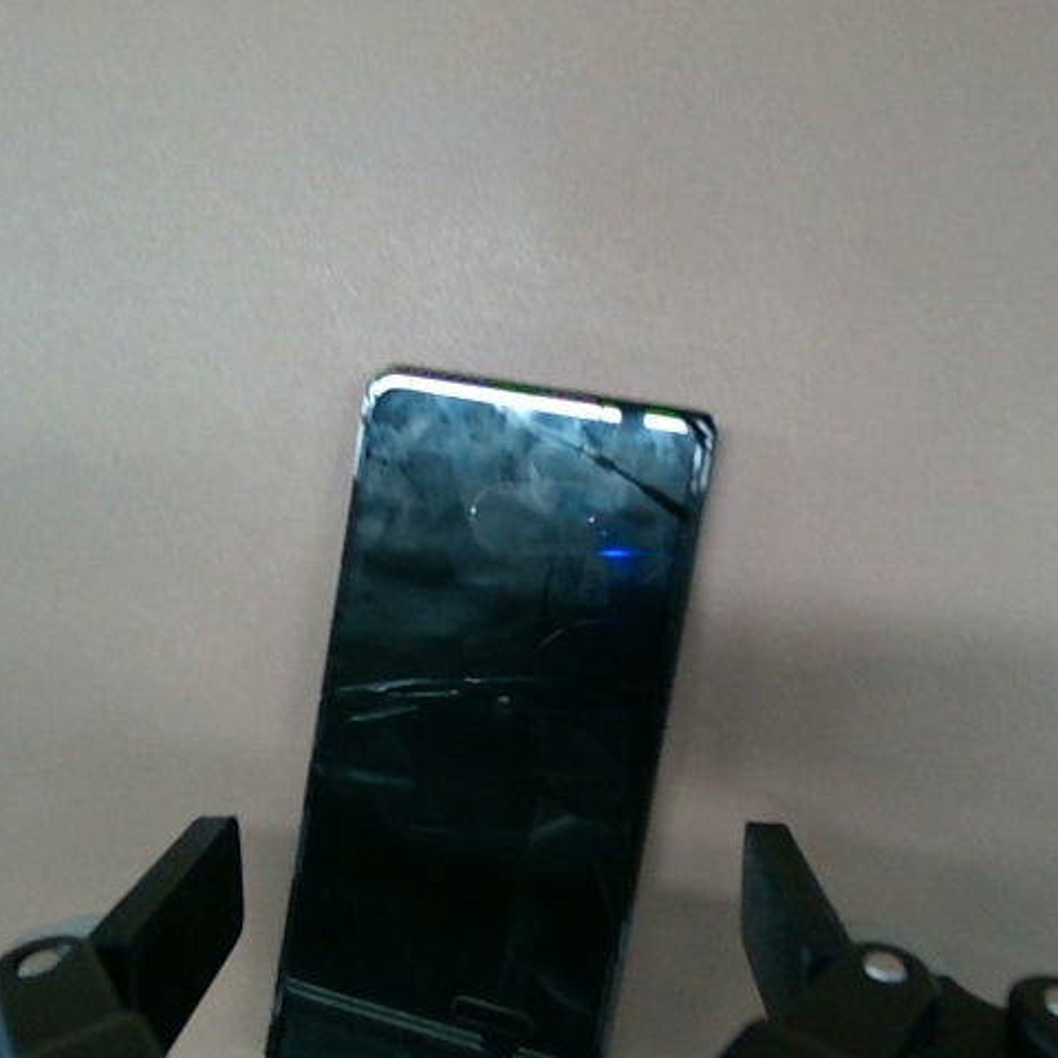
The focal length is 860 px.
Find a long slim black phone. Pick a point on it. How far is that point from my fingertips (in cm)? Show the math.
Where the fingertips would meet: at (500, 843), depth ~ 16.4 cm
Long slim black phone: at (494, 708), depth ~ 18.2 cm
Forward = object depth - fingertip depth = 18.2 - 16.4 = 1.8 cm
Right of the fingertips ~ -0.2 cm
Down from the fingertips ~ -2.2 cm
Distance = sqrt(forward**2 + right**2 + down**2) = sqrt(1.8**2 + (-0.2)**2 + (-2.2)**2) = 2.8 cm
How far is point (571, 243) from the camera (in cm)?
18.1
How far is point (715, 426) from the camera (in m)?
0.18
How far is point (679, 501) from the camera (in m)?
0.18
